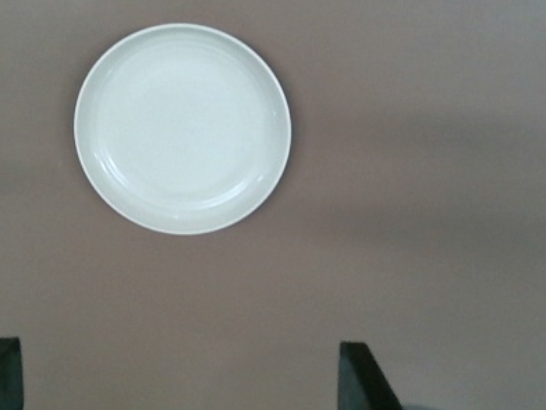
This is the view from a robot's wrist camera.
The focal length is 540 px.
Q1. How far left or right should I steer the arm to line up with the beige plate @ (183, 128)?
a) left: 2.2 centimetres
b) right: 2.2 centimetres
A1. a

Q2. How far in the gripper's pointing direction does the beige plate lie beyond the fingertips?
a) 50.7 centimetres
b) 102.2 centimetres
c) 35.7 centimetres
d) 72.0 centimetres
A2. c

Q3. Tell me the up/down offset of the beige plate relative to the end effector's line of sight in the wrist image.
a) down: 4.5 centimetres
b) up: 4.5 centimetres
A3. b

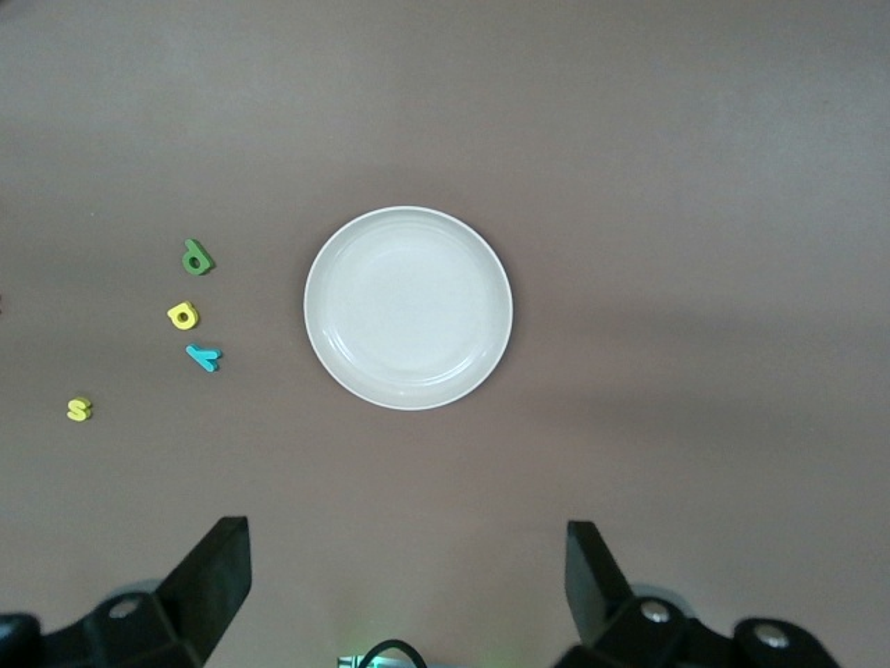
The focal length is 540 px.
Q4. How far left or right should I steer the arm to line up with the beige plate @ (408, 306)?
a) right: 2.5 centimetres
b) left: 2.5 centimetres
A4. b

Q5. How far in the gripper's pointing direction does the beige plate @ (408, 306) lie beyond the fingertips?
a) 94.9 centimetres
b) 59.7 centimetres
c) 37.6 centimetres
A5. c

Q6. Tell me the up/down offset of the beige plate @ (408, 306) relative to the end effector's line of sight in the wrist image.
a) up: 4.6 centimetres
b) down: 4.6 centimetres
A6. a

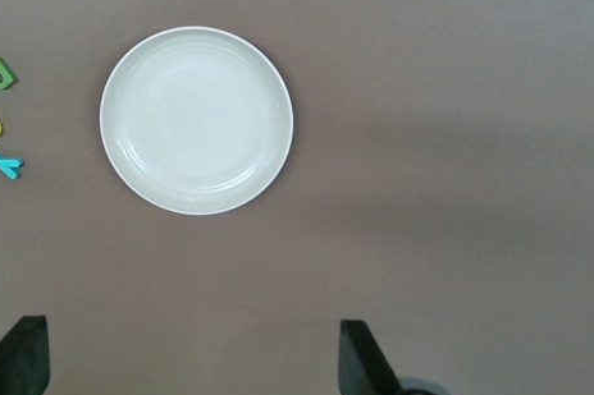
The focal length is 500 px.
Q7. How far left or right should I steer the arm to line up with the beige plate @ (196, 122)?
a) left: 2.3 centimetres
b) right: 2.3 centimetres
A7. a

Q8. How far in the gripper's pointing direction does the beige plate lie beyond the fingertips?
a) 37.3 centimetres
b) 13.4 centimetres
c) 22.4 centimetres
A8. a

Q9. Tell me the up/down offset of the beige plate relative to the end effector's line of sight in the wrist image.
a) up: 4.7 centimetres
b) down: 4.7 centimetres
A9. a

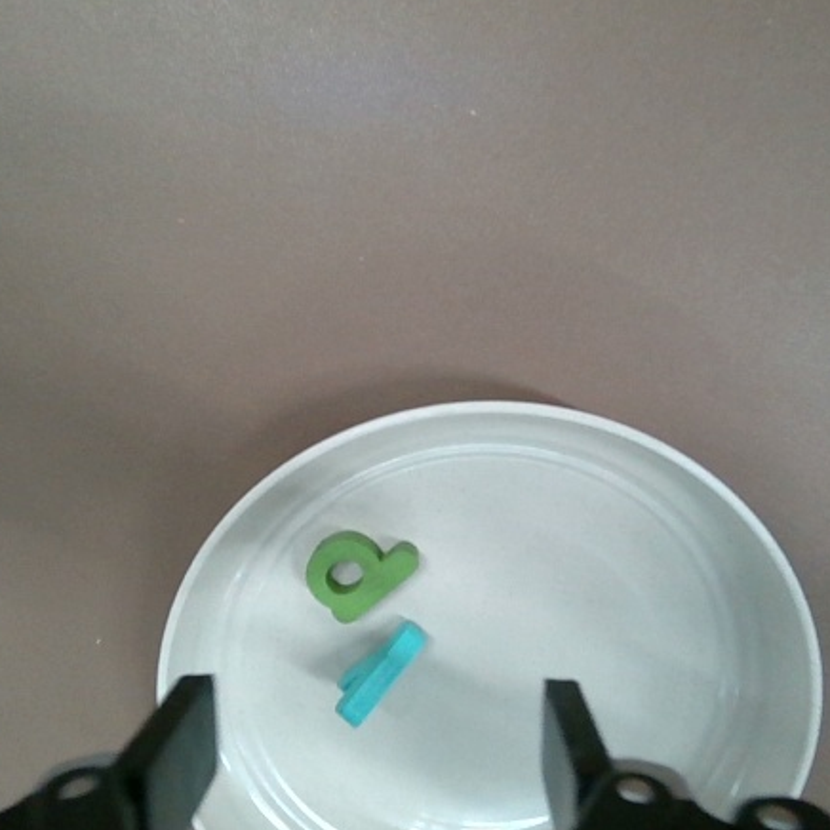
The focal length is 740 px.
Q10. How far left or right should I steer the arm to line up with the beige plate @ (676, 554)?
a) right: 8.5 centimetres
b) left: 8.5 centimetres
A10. a

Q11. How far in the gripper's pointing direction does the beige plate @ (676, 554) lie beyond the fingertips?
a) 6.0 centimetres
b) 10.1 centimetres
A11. a

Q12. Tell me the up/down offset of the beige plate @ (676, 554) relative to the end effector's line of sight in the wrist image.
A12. Up: 1.9 centimetres.

